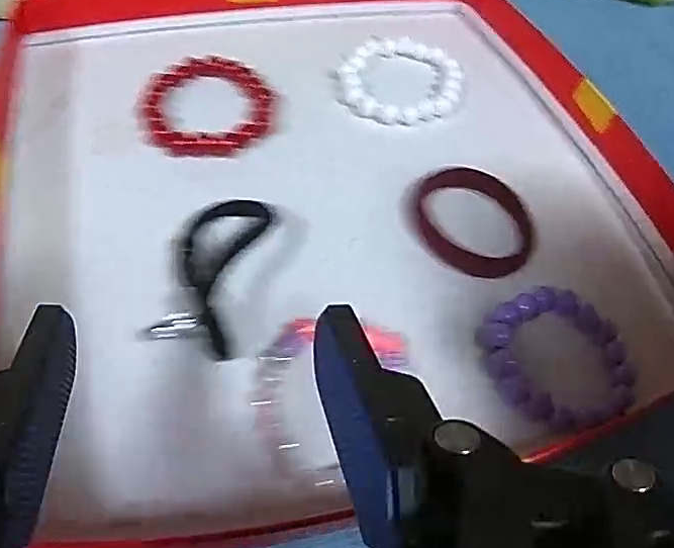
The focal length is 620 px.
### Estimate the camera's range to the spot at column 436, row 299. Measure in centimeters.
It's roughly 21.7 cm from the lens.

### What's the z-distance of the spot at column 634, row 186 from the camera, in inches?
It's 10.2 in away.

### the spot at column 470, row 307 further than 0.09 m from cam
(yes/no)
Yes

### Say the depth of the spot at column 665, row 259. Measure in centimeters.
Roughly 24.6 cm from the viewpoint.

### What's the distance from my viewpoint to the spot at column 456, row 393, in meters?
Around 0.196 m.

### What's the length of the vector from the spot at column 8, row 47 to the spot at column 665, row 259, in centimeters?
About 31.1 cm.

